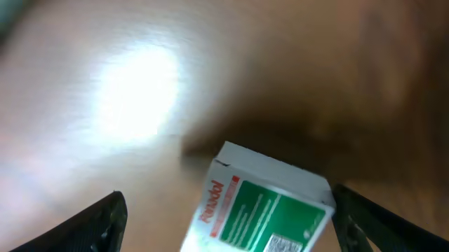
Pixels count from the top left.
(1) Relative to the hand, does the box at (264, 213) fall on the left or right?
Solution: right
